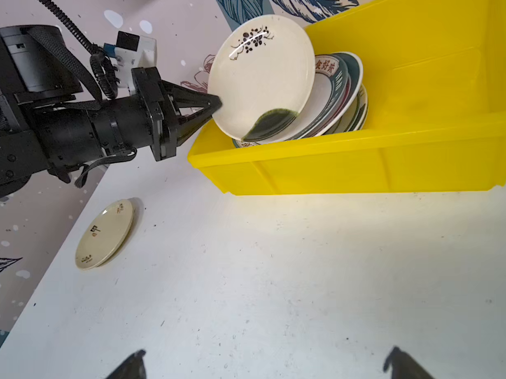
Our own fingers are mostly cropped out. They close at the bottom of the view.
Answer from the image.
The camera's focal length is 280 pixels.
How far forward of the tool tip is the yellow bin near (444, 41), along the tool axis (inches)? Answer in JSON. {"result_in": 14.5}
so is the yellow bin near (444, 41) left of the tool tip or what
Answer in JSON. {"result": false}
